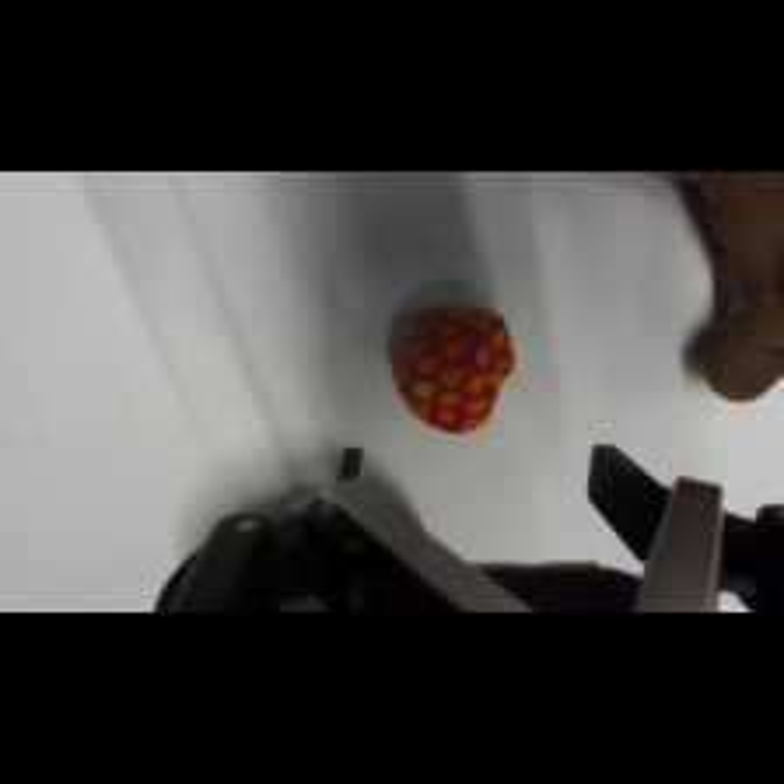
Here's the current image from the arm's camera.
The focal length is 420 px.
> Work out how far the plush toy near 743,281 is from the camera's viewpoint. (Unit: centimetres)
23.3 centimetres
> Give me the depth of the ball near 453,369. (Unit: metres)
0.217 metres
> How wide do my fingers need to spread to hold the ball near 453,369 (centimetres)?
6.1 centimetres
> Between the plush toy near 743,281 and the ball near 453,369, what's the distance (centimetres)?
17.0 centimetres
